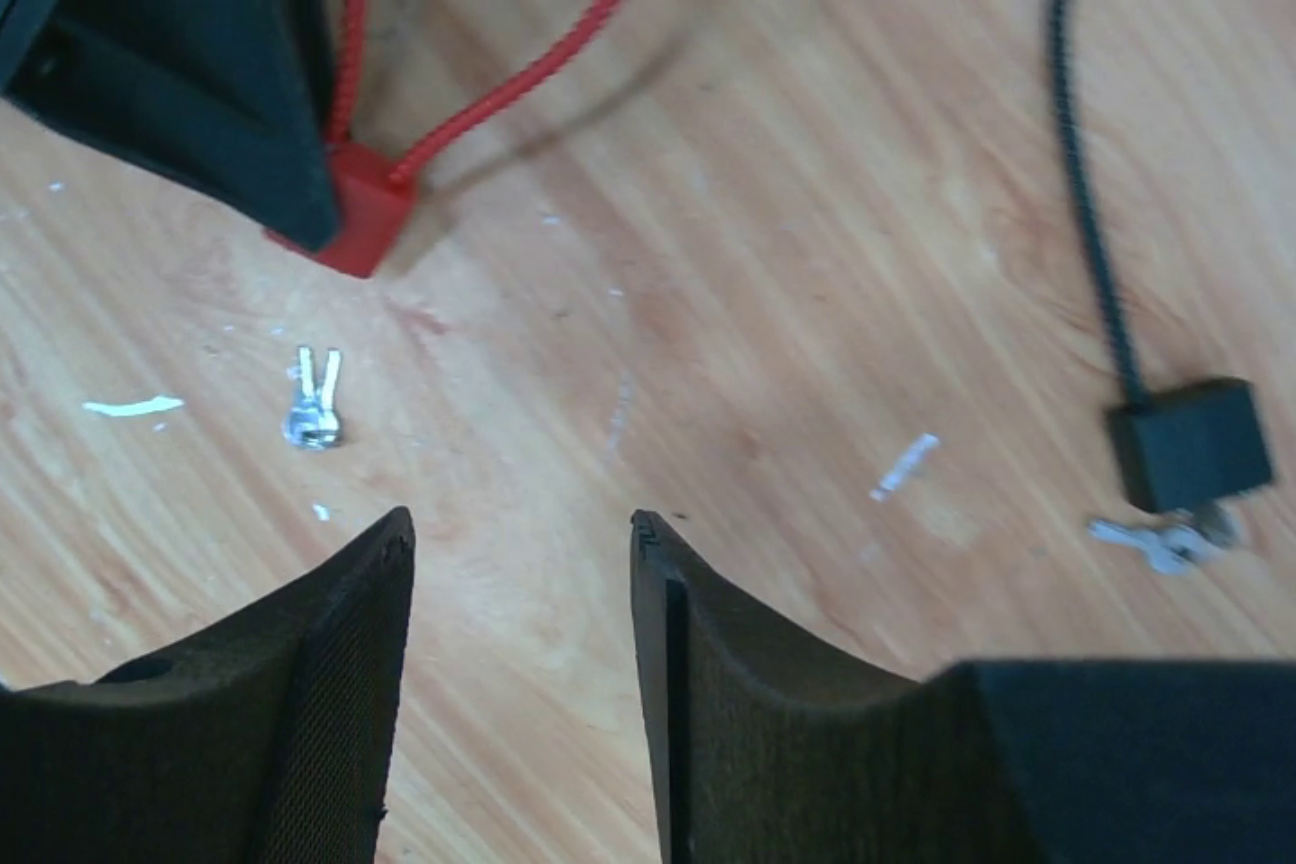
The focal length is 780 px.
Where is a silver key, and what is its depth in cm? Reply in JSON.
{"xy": [312, 427], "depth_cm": 25.1}
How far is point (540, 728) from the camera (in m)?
0.264
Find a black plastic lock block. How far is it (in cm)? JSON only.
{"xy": [1190, 449], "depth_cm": 21.5}
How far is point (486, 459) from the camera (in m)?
0.250
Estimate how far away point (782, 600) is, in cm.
25.0
